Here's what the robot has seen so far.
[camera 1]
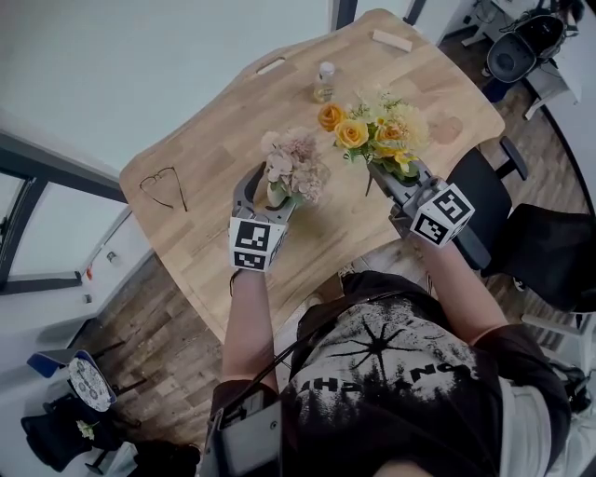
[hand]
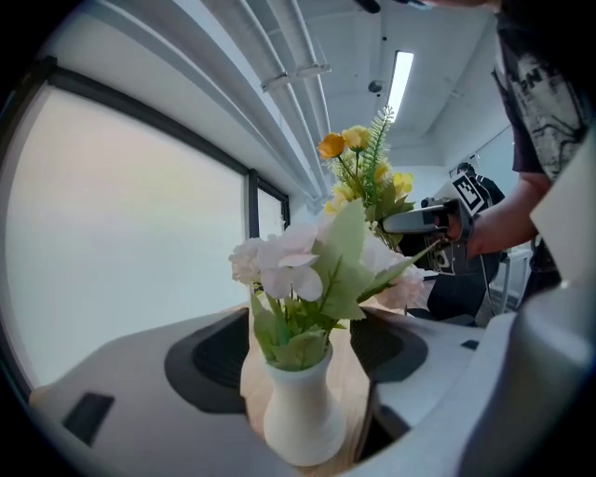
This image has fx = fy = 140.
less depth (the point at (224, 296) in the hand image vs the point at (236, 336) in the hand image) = The point at (236, 336) in the hand image.
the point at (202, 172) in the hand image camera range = 79.7 cm.
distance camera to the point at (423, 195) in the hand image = 227.8 cm.
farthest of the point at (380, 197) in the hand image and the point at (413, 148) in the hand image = The point at (413, 148) in the hand image.
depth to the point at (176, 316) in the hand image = 57.0 cm.
